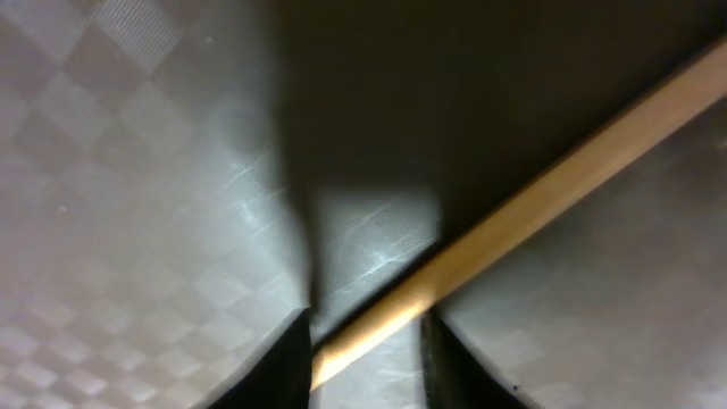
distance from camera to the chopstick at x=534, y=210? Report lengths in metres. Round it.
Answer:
0.08
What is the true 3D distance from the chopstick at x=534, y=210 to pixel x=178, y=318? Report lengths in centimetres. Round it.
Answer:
10
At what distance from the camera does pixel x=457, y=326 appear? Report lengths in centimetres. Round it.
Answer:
10
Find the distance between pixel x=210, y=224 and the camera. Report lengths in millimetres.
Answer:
88
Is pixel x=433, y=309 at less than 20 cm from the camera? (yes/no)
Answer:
yes
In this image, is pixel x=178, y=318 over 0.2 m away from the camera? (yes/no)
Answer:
no
